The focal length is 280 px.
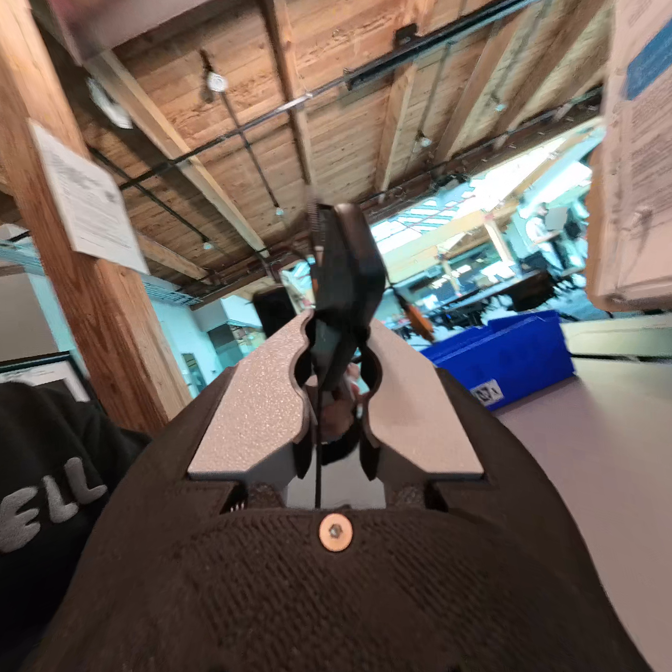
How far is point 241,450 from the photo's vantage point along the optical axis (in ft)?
0.220

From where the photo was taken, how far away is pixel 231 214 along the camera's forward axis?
3811mm

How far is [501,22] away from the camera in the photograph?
10.083ft

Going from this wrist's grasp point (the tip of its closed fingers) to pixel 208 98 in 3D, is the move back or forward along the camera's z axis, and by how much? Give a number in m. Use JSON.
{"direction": "forward", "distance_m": 2.401}

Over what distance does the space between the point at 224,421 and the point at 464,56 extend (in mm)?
4944

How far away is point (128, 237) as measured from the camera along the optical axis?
1.053 meters

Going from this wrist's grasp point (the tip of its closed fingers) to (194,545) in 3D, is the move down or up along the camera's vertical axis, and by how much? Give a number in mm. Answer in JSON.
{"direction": "down", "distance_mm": 50}

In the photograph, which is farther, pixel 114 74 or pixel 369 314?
pixel 114 74

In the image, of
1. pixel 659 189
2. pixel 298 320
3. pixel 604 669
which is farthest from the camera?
pixel 659 189

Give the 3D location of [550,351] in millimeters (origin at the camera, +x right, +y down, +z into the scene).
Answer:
(310, 23, 408)

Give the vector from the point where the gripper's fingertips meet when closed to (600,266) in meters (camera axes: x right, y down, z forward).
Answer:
(0.319, -0.070, 0.187)

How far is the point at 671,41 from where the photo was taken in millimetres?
279

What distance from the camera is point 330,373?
14.1cm

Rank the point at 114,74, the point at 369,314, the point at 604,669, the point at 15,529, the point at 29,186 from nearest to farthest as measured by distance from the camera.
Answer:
the point at 604,669 → the point at 369,314 → the point at 15,529 → the point at 29,186 → the point at 114,74

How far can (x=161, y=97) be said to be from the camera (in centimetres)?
237.7

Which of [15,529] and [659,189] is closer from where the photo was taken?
[15,529]

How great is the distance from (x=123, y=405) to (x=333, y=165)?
14.547ft

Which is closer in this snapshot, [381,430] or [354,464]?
[381,430]

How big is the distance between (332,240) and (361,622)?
0.099 m

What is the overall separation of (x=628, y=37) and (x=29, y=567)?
32.71 inches

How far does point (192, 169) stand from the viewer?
2.872 meters

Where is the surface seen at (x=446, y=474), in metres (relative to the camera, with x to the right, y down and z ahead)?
(0.025, 0.031, 0.063)

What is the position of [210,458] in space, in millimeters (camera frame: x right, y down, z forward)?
(-29, 29, 66)

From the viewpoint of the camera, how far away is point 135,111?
2.130 m

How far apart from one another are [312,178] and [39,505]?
4.263 meters

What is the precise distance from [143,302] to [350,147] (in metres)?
4.077

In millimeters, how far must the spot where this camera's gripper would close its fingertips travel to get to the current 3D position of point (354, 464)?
379
